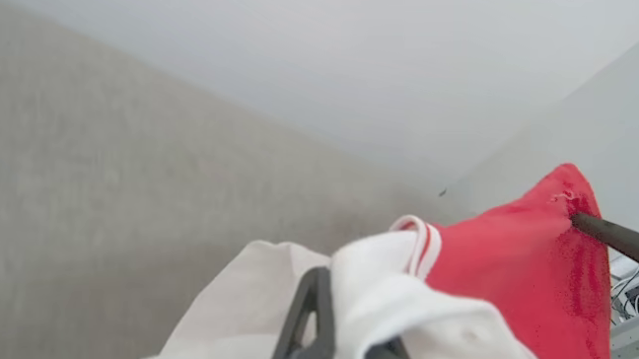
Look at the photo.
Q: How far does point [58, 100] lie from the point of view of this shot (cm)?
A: 26.3
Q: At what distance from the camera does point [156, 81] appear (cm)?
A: 32.6
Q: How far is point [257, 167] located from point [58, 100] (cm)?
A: 12.1
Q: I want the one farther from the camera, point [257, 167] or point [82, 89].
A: point [257, 167]
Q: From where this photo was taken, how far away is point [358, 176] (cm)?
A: 40.5
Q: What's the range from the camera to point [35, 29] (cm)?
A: 29.0
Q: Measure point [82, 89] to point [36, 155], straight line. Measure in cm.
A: 6.3
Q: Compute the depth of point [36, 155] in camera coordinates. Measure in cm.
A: 23.1
